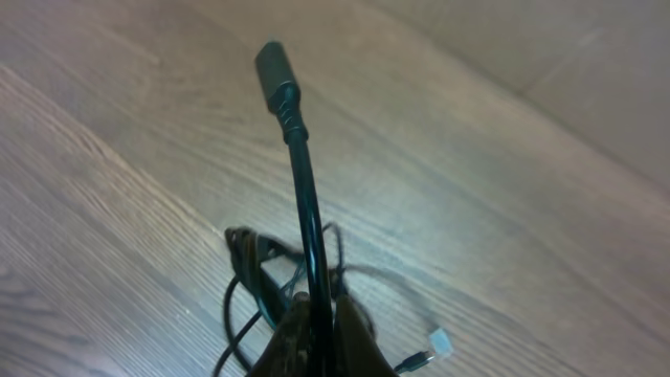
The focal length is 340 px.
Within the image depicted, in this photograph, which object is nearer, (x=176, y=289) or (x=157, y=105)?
(x=176, y=289)

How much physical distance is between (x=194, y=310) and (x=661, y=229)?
565 millimetres

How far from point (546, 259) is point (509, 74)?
239 millimetres

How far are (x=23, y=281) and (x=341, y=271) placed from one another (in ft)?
1.104

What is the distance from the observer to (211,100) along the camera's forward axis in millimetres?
424

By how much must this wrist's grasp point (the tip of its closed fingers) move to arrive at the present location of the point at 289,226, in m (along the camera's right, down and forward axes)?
(-0.049, 0.011, 0.294)

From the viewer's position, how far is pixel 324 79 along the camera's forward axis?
443 mm

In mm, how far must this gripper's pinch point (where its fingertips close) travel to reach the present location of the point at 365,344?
31

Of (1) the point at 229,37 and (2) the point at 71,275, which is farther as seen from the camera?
(1) the point at 229,37

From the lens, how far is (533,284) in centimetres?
39.0

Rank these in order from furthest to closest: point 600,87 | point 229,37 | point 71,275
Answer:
point 229,37
point 600,87
point 71,275

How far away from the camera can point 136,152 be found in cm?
39.9

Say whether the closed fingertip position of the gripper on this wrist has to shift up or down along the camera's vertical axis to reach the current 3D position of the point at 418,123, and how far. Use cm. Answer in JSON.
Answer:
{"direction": "up", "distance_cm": 11.6}

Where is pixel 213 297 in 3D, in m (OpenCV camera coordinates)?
(-0.128, 0.119, 0.363)

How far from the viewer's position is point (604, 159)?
0.440 meters

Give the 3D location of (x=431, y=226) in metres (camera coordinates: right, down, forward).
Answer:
(0.117, 0.047, 0.400)

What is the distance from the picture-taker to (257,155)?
408mm

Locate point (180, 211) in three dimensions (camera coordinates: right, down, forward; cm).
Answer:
(-17.2, 2.8, 38.4)

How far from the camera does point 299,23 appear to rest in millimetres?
463

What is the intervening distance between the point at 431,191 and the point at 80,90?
450mm

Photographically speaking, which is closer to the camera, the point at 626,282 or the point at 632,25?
the point at 632,25

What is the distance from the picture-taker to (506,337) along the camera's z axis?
372 mm

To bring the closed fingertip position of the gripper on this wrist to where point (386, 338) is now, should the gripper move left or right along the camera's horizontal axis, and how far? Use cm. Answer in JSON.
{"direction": "right", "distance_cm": 5.9}

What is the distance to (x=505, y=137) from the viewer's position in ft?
1.439

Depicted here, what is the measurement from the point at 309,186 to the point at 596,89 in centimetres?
43.6

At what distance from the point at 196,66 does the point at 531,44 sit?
1.344 ft

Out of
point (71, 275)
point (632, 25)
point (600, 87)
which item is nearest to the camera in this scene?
point (632, 25)
